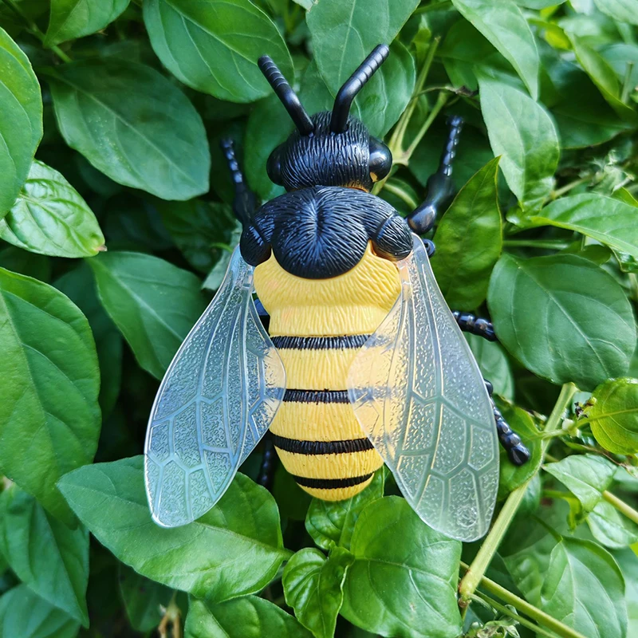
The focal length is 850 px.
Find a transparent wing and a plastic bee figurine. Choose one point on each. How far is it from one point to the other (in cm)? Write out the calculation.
Transparent wing: at (430, 407), depth ≈ 26.7 cm
Plastic bee figurine: at (332, 344), depth ≈ 26.9 cm
Offset across the image ≈ 3.6 cm
Depth offset = 26.9 - 26.7 = 0.2 cm
Total distance = sqrt(offset across the image^2 + depth offset^2) = sqrt(3.6^2 + 0.2^2) = 3.6 cm
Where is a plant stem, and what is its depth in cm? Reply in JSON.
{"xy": [508, 510], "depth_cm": 29.1}
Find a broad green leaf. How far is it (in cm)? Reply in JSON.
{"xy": [185, 549], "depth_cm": 27.1}
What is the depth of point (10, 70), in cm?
25.9
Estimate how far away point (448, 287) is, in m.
0.304
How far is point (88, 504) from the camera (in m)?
0.269
